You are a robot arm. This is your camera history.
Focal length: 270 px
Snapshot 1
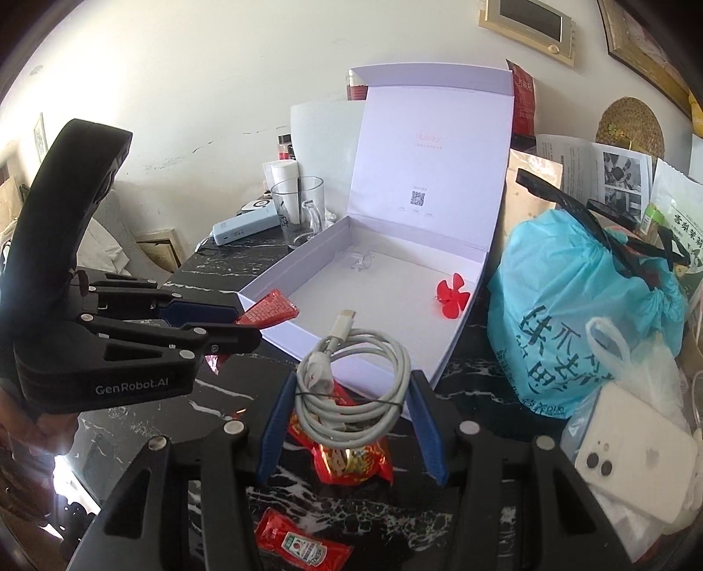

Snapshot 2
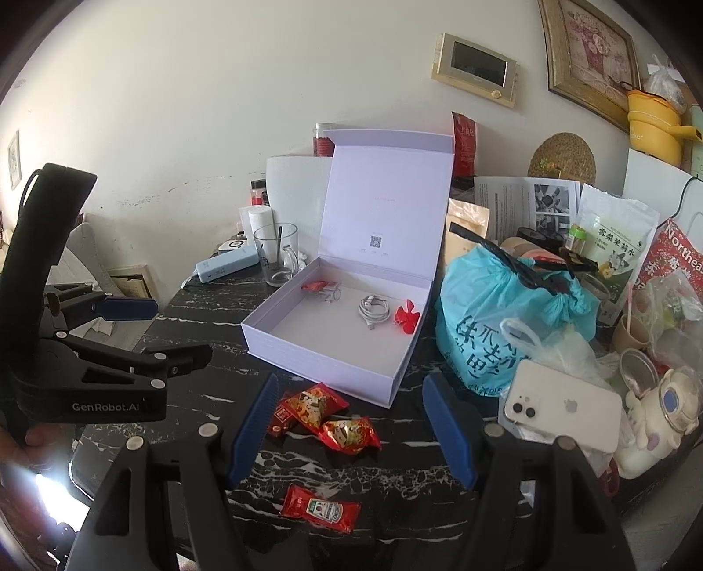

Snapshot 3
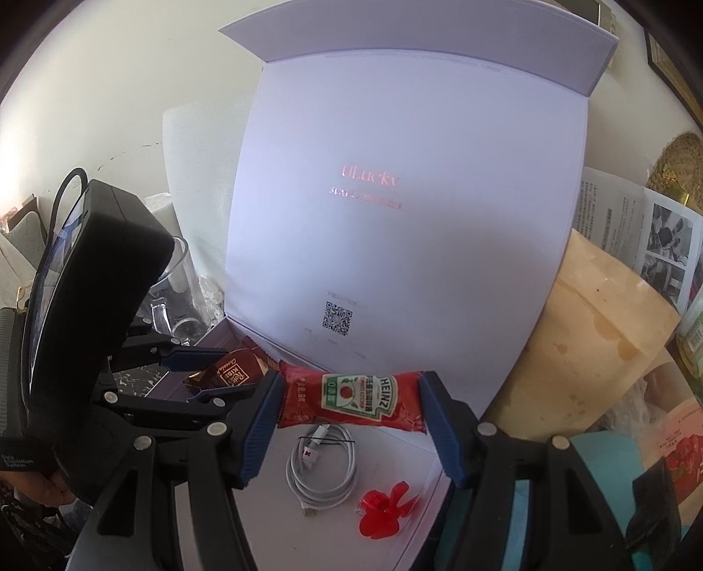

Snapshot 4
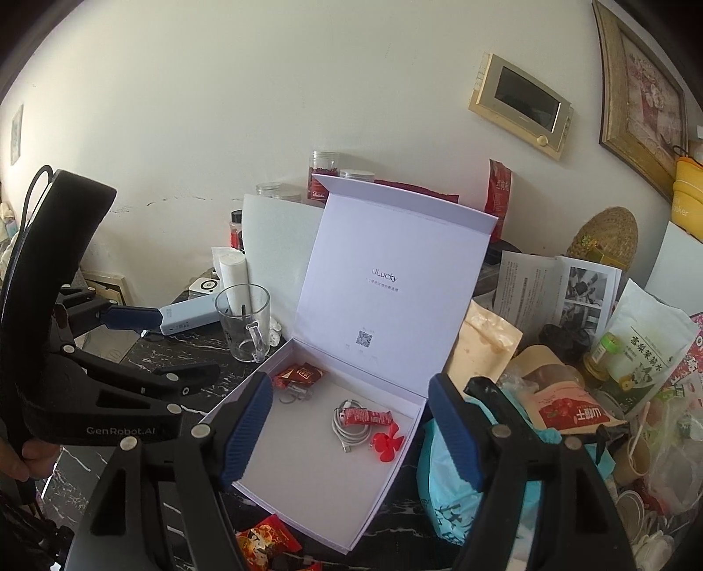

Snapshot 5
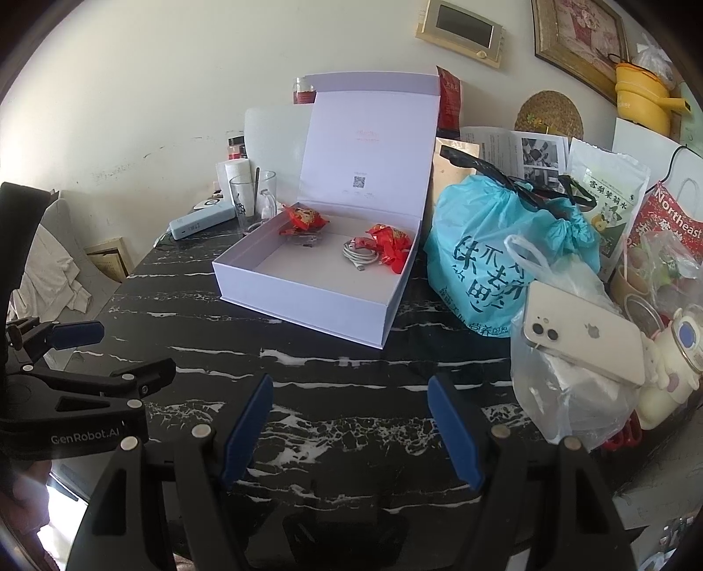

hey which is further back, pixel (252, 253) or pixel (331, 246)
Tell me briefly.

Pixel (331, 246) is more distant.

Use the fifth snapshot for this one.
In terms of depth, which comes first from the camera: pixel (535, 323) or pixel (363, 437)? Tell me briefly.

That's pixel (535, 323).

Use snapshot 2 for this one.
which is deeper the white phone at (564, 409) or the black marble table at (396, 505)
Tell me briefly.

The black marble table, by depth.

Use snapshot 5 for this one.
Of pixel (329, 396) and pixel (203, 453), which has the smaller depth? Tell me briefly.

It's pixel (203, 453).

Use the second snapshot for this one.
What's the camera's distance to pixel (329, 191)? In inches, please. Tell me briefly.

The camera is 18.9 inches from pixel (329, 191).

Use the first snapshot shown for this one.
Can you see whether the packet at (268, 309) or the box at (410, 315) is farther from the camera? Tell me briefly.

It's the box.

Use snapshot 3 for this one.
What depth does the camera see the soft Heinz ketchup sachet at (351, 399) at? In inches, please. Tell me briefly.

Its depth is about 4.5 inches.

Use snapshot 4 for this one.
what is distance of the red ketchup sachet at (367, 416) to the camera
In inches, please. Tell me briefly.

It's about 13.7 inches away.

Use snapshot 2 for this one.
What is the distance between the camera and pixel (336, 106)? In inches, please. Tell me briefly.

That's 21.9 inches.

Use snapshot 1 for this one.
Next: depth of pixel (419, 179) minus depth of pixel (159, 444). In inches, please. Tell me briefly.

by 10.9 inches

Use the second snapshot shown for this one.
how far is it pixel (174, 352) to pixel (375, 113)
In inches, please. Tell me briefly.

My estimate is 27.2 inches.

